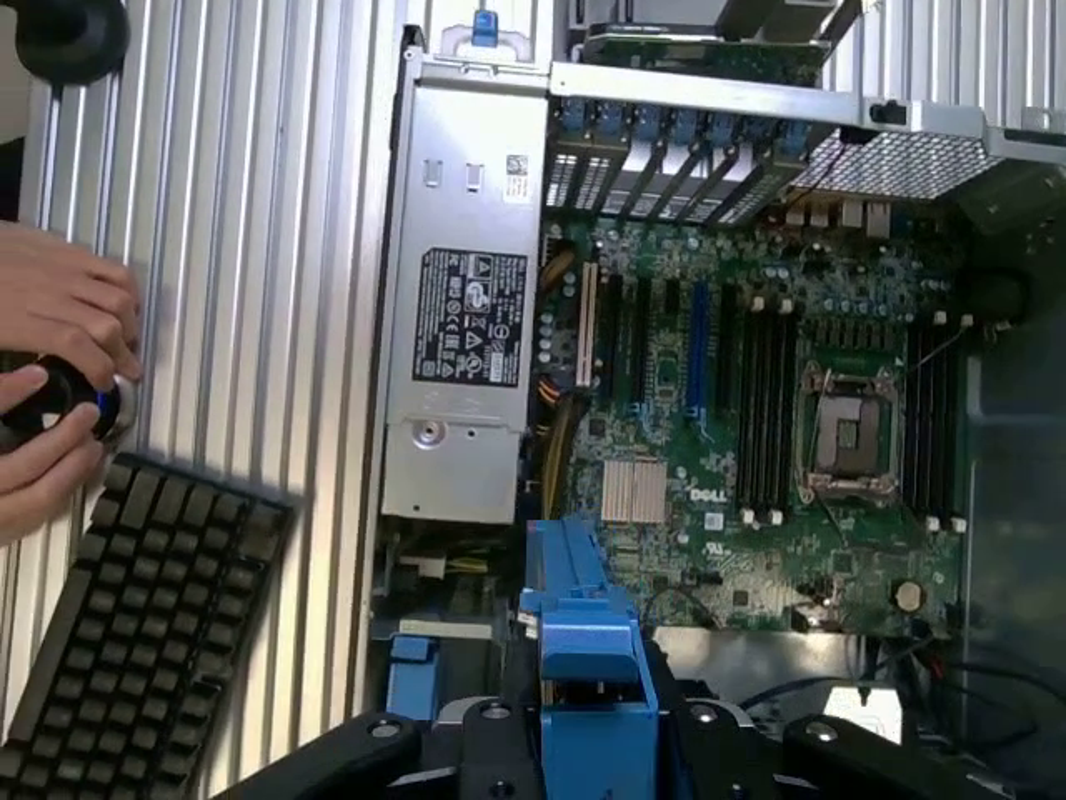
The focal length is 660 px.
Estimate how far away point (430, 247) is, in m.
0.315
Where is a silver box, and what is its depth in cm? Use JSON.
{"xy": [467, 300], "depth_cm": 31.5}
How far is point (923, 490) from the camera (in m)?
0.474
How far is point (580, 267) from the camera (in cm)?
46.8
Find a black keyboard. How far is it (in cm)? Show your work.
Location: (134, 634)
Endpoints: (52, 617), (225, 683)
Span in the image = √((225 − 52)² + (683 − 617)²) = 185 px
Actual span ≈ 12.0 cm
Distance = focal length × actual span / span in the image = 660 × 12.0 / 185 = 42.8 cm
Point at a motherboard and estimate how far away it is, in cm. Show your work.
Location: (752, 384)
Endpoints: (744, 628), (757, 228)
Span in the image = √((757 − 744)² + (628 − 228)²) = 400 px
Actual span ≈ 28.9 cm
Distance = focal length × actual span / span in the image = 660 × 28.9 / 400 = 47.7 cm
